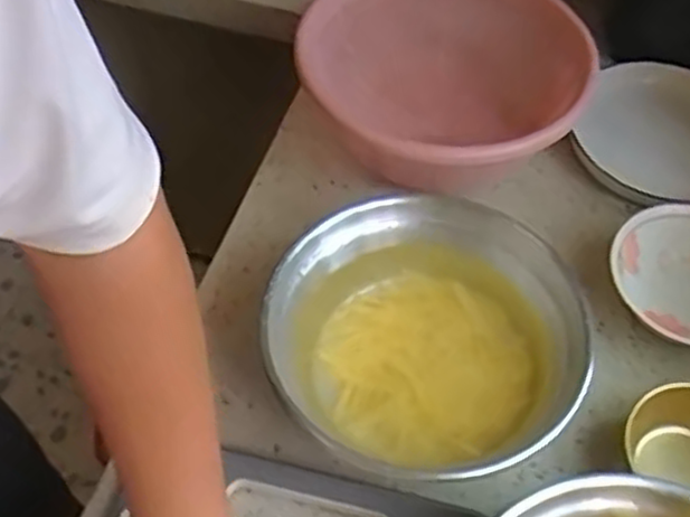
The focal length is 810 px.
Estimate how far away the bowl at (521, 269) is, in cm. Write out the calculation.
Opposite edges: (260, 335), (593, 337)
Actual size: about 27.2 cm
Size in pixels = sqrt((593 - 260)^2 + (337 - 335)^2) = 333 px
Depth = focal length * actual size / size in pixels = 810 * 27.2 / 333 = 66.2 cm
